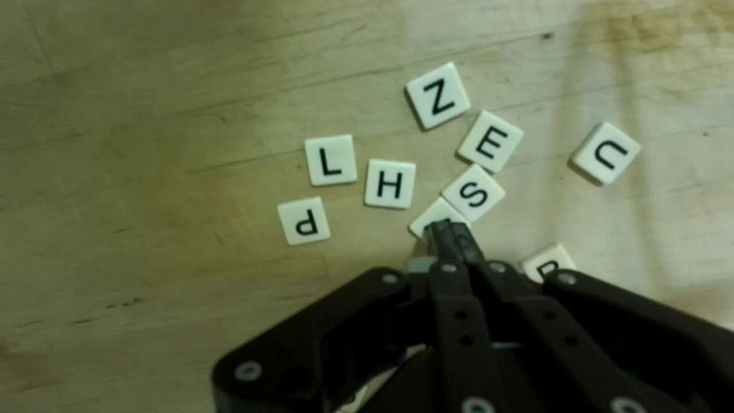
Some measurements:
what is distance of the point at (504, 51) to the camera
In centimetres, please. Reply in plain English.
The estimated depth of the point at (504, 51) from the camera is 15.2 cm.
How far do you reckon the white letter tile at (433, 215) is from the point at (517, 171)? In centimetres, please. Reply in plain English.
In the real scene, the white letter tile at (433, 215) and the point at (517, 171) are separated by 3.7 cm, point to point.
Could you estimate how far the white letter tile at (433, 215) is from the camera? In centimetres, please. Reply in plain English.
The distance from the camera to the white letter tile at (433, 215) is 17.3 cm.
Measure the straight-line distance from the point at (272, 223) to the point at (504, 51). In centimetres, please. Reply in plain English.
The distance from the point at (272, 223) to the point at (504, 51) is 11.4 cm.
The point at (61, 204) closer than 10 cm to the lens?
no
